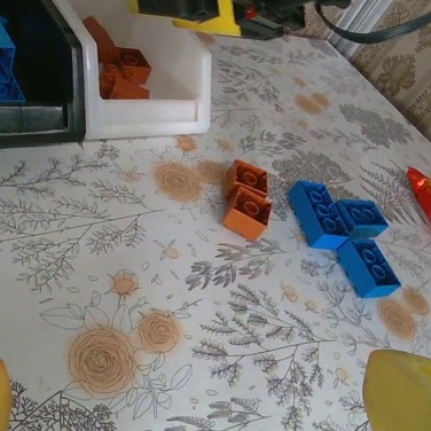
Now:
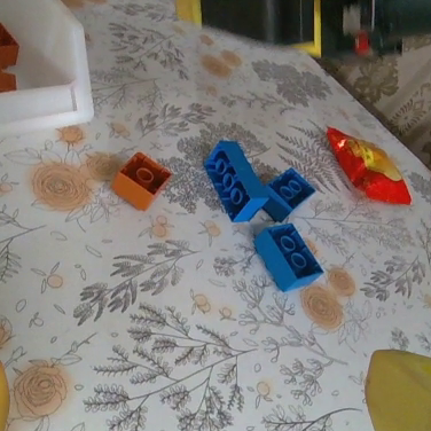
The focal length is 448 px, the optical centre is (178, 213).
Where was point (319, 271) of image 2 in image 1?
[397, 283]
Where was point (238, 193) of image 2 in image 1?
[324, 211]
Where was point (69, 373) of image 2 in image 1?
[180, 324]
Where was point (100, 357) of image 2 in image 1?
[205, 317]
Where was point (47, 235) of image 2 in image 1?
[166, 217]
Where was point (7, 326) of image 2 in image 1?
[134, 279]
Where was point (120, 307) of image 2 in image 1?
[222, 283]
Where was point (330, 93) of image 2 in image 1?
[412, 140]
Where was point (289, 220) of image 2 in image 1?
[370, 239]
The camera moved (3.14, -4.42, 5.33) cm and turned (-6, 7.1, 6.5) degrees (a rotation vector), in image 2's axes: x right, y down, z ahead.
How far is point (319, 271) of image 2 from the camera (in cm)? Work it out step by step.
Same point in image 1: (397, 283)
Lens distortion: small
With the camera's turn undone = (397, 283) rotated by (6, -7.1, -6.5) degrees = (334, 213)
Shift in y = 213 − 271 = -58 px
Pixels from centre = 213 − 213 = 0 px
Depth = (focal length × move down − pixels from centre × move ahead) ÷ shift = (448 × (-4.42) − 0 × 5.33) ÷ (-58) = (-1980.16 − 0) ÷ (-58) = -1980.16 ÷ (-58) = 34.1 cm
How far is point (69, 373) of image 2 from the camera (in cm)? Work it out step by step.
Same point in image 1: (180, 324)
Lens distortion: small
With the camera's turn undone = (180, 324) rotated by (6, -7.1, -6.5) degrees = (135, 278)
Shift in y = 278 − 373 = -95 px
Pixels from centre = 278 − 213 = 65 px
Depth = (focal length × move down − pixels from centre × move ahead) ÷ shift = (448 × (-4.42) − 65 × 5.33) ÷ (-95) = (-1980.16 − 346.45) ÷ (-95) = -2326.61 ÷ (-95) = 24.5 cm
